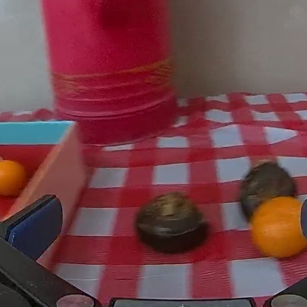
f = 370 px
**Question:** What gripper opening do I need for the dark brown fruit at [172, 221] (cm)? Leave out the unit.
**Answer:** 4.3

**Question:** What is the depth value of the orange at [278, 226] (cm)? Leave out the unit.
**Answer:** 19.8

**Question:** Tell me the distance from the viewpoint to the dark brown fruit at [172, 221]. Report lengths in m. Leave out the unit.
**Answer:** 0.219

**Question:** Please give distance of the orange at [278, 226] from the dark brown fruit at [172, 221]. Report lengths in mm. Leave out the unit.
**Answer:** 65

